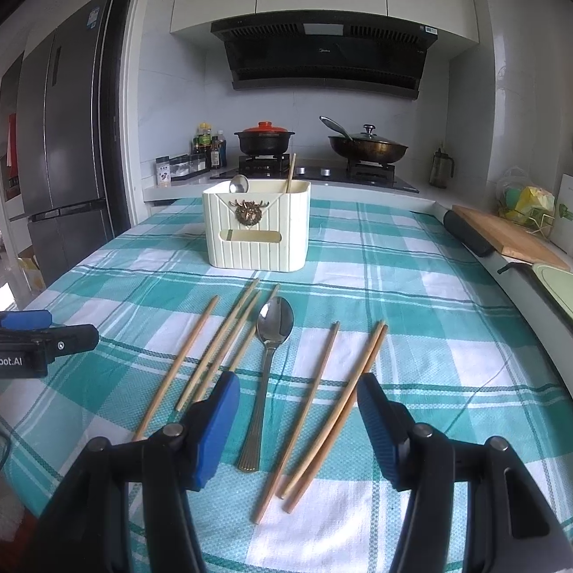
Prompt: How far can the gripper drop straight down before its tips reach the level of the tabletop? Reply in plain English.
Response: The tool tip's height over the tabletop is 98 mm.

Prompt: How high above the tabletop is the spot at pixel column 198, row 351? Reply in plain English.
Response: Measured up from the tabletop, the spot at pixel column 198, row 351 is at 0 mm.

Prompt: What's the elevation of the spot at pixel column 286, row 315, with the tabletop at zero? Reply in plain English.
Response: The spot at pixel column 286, row 315 is 16 mm above the tabletop.

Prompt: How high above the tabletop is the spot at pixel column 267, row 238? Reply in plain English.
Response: The spot at pixel column 267, row 238 is 54 mm above the tabletop.

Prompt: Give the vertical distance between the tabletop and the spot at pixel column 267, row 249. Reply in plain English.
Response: The spot at pixel column 267, row 249 is 37 mm above the tabletop.

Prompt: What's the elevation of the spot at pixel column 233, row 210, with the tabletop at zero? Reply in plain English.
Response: Relative to the tabletop, the height of the spot at pixel column 233, row 210 is 97 mm.

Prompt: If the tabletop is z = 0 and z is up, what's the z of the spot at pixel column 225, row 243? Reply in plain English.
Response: Measured up from the tabletop, the spot at pixel column 225, row 243 is at 43 mm.

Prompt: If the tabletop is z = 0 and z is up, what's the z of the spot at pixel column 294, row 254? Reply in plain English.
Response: Relative to the tabletop, the height of the spot at pixel column 294, row 254 is 28 mm.

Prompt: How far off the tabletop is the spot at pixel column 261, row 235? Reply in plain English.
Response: Measured up from the tabletop, the spot at pixel column 261, row 235 is at 58 mm.

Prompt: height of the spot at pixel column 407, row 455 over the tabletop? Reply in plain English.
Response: The spot at pixel column 407, row 455 is 125 mm above the tabletop.

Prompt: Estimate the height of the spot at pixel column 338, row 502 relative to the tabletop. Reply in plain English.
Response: The spot at pixel column 338, row 502 is 0 mm above the tabletop.

